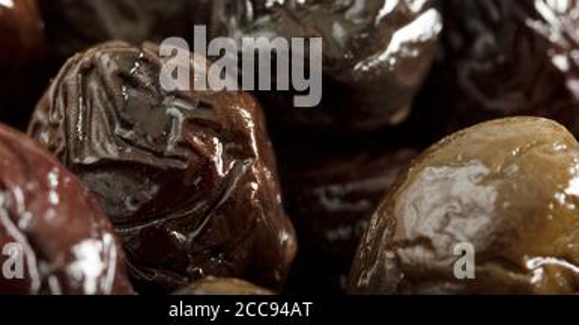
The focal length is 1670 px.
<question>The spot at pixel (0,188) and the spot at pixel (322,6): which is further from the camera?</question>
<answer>The spot at pixel (322,6).</answer>
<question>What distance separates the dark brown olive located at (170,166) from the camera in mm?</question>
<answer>113 millimetres.</answer>
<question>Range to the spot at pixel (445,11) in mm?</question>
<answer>136 millimetres.</answer>
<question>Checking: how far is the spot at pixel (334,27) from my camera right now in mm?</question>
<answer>127 millimetres.</answer>
